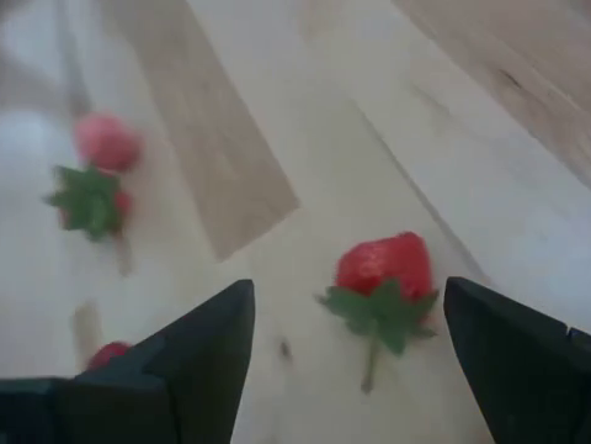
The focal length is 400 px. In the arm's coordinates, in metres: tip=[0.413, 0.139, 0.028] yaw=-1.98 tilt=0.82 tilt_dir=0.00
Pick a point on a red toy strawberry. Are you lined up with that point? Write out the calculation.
Red toy strawberry: pixel (381, 296)
Spot straight below the gripper: (364, 300)
Offset right in the image ≈ 0.005 m
Offset up in the image ≈ 0.000 m
Image right, in the arm's axes = (cos(yaw), sin(yaw)) = (cos(-1.98), sin(-1.98)) = (-0.398, -0.917)
Image up, in the arm's axes = (-sin(yaw), cos(yaw)) = (0.917, -0.398)
Move = offset right × image right + offset up × image up = 0.005 × (-0.398, -0.917) + 0.000 × (0.917, -0.398) = (-0.002, -0.005) m
Target = tip + move = (0.413, 0.139) + (-0.002, -0.005) = (0.411, 0.134) m
Distance to move = √((-0.002)² + (-0.005)²) = 0.005 m
Lined up (within 0.02 m)? 0.005 < 0.02, so yes
